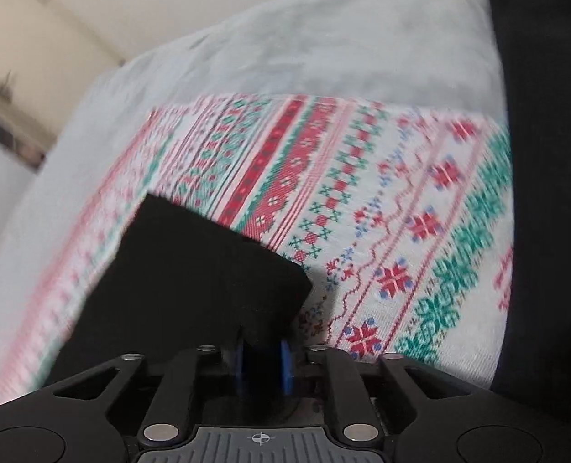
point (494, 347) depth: 10.2 cm
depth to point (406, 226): 14.5 cm
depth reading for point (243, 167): 23.1 cm
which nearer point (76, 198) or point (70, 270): point (70, 270)
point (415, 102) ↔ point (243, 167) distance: 12.2 cm
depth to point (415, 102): 17.1 cm
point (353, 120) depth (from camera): 19.1 cm
